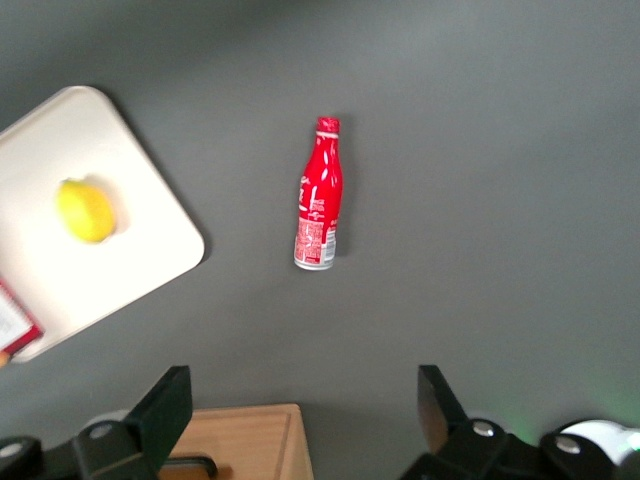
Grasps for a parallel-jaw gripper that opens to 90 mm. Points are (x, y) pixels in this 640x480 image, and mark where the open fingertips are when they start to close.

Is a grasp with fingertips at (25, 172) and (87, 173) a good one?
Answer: No

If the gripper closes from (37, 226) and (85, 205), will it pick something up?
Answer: No

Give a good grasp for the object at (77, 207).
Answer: [[54, 201], [114, 198]]

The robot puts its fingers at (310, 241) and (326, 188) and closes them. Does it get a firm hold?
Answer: No

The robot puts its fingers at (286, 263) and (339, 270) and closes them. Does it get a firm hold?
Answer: No

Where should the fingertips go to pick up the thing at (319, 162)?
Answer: [[292, 190], [349, 196]]

